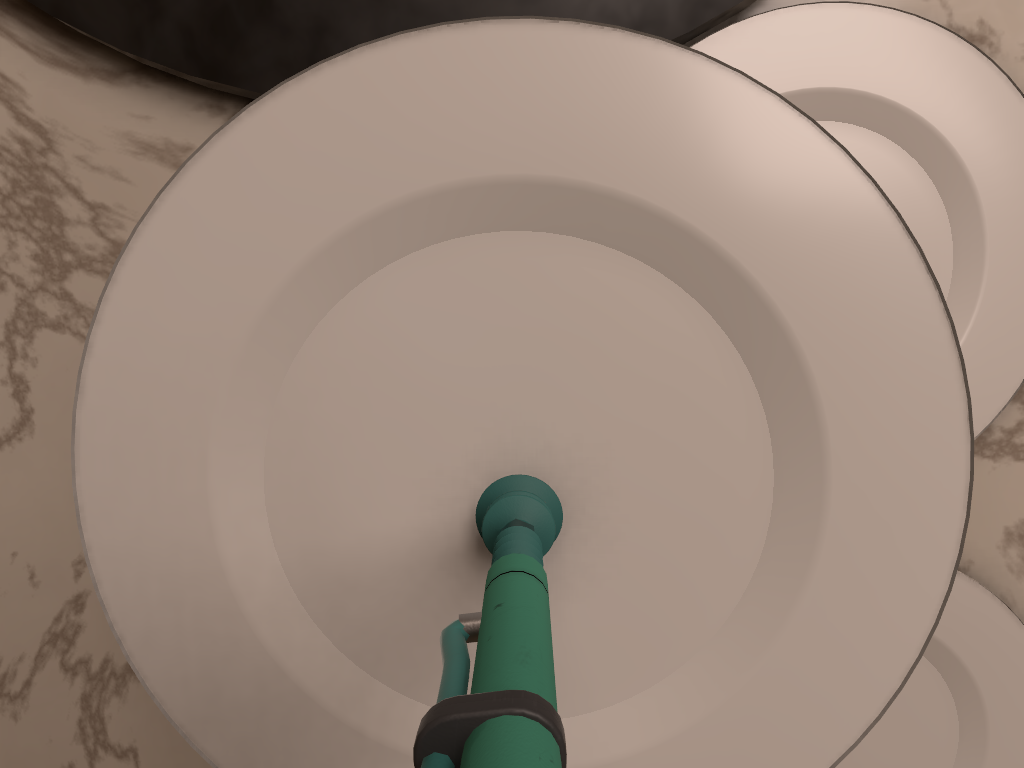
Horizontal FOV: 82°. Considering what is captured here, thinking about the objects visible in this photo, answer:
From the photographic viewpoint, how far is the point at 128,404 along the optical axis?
21.0cm

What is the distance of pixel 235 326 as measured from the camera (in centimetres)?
20.6

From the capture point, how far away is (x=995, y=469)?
16.32 inches

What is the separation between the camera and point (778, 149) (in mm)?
193

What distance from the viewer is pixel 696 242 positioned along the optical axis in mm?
200

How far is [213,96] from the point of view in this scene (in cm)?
38.2

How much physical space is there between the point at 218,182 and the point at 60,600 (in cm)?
40.9

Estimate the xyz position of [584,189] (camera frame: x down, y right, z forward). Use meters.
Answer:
(-0.065, 0.024, 0.197)

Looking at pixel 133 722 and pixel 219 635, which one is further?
pixel 133 722

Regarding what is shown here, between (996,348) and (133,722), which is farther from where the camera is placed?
(133,722)

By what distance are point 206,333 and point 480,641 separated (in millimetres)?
144

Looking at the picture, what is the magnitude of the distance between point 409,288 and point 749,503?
0.148m

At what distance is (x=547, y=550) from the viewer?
0.210 m

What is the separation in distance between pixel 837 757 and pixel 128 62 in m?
0.531

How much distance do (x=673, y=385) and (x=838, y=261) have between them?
0.222 ft

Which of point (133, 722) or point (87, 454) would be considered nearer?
point (87, 454)

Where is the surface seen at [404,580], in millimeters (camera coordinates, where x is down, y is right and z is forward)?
(75, -41, 227)

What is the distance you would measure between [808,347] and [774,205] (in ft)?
0.162

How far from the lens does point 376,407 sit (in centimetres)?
21.7

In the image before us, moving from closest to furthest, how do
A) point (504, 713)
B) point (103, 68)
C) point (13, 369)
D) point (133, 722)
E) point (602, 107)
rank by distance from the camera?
point (504, 713), point (602, 107), point (103, 68), point (13, 369), point (133, 722)

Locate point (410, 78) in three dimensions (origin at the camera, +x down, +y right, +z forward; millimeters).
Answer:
(-99, -33, 192)

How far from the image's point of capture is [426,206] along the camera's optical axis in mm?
200

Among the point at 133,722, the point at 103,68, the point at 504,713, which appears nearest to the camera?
the point at 504,713
